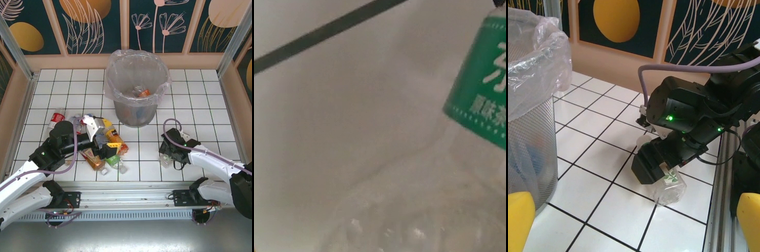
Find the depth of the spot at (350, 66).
About 11.2 centimetres.
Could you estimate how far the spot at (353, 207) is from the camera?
I'd say 11.4 centimetres.
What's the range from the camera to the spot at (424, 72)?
Roughly 10.7 centimetres from the viewpoint.
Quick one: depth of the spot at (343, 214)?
The spot at (343, 214) sits about 11.6 centimetres away.
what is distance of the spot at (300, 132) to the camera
Approximately 11.7 centimetres.
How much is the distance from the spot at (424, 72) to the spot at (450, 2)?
I get 1.9 centimetres.
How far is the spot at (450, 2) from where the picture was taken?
Depth: 10.3 centimetres.
